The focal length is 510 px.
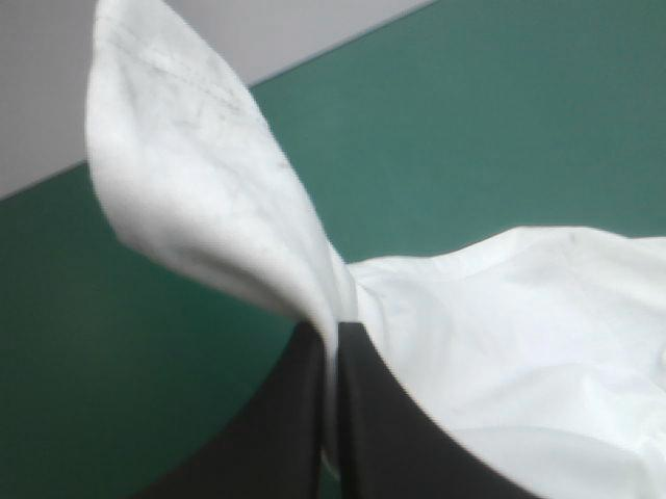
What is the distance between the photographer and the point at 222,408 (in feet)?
1.290

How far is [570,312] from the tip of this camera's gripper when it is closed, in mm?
238

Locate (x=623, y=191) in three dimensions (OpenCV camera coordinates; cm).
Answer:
(22.9, -2.5, 40.3)

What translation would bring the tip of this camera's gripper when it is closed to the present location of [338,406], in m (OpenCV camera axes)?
(0.000, 0.005, -0.018)

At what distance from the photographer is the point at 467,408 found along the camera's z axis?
0.925 ft

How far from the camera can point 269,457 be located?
0.220 feet

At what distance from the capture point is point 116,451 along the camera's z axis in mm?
394

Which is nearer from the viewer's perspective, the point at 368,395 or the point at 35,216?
the point at 368,395

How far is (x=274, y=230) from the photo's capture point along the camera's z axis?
0.393 ft

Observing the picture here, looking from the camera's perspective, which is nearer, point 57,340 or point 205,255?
point 205,255

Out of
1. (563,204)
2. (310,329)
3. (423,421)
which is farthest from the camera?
(563,204)

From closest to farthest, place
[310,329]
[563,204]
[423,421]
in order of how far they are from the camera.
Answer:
[423,421] < [310,329] < [563,204]

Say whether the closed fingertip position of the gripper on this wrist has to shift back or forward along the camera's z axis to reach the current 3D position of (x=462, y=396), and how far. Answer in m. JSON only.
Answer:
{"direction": "forward", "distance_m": 0.167}

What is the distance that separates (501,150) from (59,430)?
1.375ft

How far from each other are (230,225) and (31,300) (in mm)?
410

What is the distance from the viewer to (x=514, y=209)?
0.413 m

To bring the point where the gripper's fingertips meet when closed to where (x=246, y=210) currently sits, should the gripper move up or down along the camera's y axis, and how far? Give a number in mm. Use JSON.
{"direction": "up", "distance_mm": 35}

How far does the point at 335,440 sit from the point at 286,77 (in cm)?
42.9

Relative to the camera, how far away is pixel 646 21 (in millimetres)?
456

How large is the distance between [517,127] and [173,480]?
43.2cm

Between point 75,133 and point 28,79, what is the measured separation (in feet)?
0.208

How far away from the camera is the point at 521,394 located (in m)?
0.281

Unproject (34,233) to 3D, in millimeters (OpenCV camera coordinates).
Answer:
(-266, 9, 470)

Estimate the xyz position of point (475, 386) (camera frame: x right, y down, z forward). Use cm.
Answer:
(8.2, 9.1, 28.9)

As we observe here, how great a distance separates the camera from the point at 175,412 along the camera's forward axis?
398 millimetres

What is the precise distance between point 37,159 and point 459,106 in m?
0.410

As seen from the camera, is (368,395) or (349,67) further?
(349,67)
